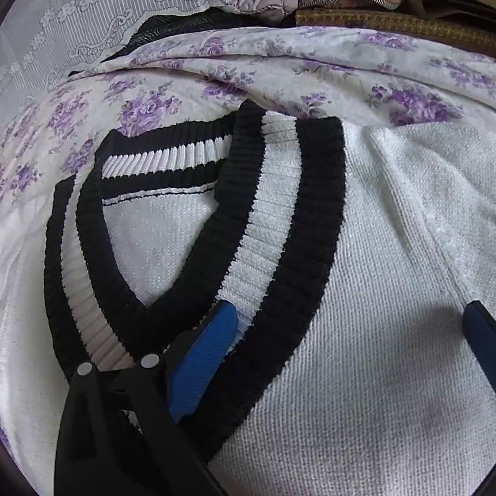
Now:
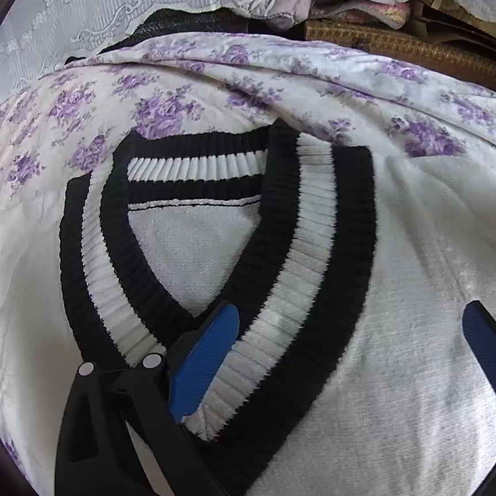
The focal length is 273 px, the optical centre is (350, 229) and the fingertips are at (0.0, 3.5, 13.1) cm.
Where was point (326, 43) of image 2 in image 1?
[311, 26]
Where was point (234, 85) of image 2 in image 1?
[210, 75]
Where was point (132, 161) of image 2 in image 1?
[109, 159]
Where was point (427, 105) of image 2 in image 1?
[413, 70]
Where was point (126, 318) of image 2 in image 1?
[91, 309]
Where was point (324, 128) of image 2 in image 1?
[297, 105]
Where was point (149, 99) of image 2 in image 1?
[133, 100]
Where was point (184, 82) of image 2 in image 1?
[166, 79]
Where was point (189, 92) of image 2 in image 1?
[169, 88]
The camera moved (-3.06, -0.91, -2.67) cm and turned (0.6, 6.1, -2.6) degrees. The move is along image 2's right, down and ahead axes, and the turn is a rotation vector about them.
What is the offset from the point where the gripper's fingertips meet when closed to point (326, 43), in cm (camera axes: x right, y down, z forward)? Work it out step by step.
Match in image 1: (311, 26)
Lens distortion: too large to triangulate
Depth by eye ≈ 23.9 cm
Right of the camera ≈ -2.5 cm
Down from the camera ≈ -19.5 cm
Offset = (right, down, depth) − fingertips = (-2.5, -19.5, 23.9) − (0.0, 3.5, 13.1) = (-2.5, -23.0, 10.8) cm
Between the fingers? no
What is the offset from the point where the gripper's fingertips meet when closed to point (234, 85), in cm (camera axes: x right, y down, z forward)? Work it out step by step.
Match in image 1: (210, 75)
Lens distortion: too large to triangulate
Depth by eye ≈ 19.6 cm
Right of the camera ≈ -10.0 cm
Down from the camera ≈ -12.3 cm
Offset = (right, down, depth) − fingertips = (-10.0, -12.3, 19.6) − (0.0, 3.5, 13.1) = (-10.0, -15.8, 6.5) cm
Between the fingers? no
